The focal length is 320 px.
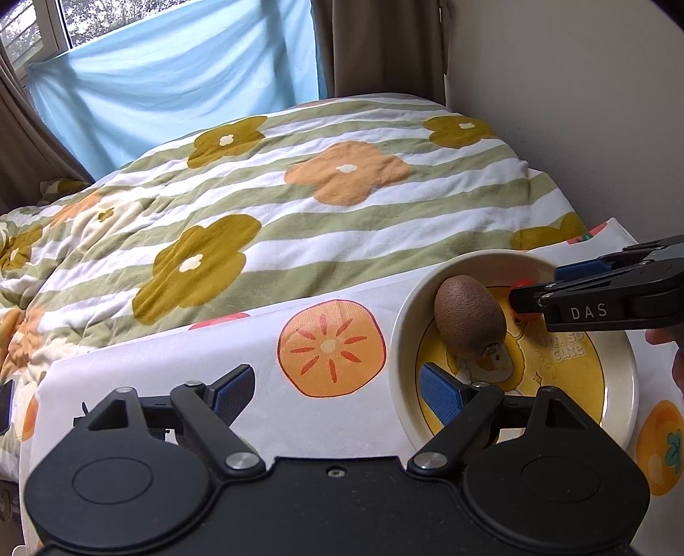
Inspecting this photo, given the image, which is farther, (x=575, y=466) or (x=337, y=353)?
(x=337, y=353)

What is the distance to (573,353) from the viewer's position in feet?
0.662

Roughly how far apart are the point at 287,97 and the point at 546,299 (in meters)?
1.430

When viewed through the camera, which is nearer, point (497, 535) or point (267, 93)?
point (497, 535)

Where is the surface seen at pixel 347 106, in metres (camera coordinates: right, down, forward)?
(0.032, -0.627, 0.920)

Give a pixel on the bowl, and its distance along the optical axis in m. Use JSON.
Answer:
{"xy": [402, 342], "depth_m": 0.203}

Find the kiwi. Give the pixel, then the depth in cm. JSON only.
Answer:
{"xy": [469, 321], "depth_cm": 19.9}

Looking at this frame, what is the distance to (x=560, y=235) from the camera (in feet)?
1.644

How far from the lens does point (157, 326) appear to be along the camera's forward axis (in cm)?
49.5

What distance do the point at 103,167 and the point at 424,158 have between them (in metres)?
1.411

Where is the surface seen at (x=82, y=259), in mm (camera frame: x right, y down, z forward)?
(-696, -99, 656)

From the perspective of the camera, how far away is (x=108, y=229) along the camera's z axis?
70.6 cm

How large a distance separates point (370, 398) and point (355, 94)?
1.299 metres

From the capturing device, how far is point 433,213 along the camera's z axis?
58.8 cm

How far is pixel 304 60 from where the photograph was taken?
109.8 cm

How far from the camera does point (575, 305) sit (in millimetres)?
127

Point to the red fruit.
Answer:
[523,283]

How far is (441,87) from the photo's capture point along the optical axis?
3.542 feet

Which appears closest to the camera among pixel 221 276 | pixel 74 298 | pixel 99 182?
pixel 221 276

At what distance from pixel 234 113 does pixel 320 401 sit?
1379 millimetres
